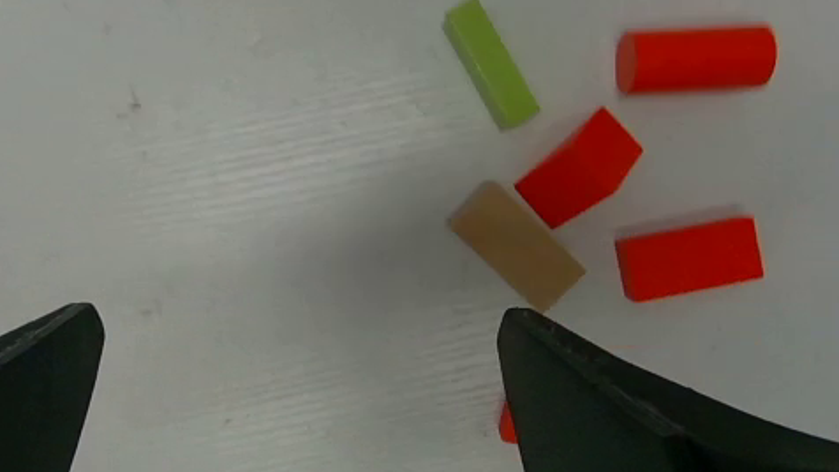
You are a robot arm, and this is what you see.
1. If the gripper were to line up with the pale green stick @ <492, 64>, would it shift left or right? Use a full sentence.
Relative to the gripper, the pale green stick @ <492, 64> is on the right.
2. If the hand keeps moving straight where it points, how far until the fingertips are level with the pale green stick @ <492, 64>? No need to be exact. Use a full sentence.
The approach depth from the fingertips to the pale green stick @ <492, 64> is about 5 inches.
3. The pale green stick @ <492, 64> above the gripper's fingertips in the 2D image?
Yes.
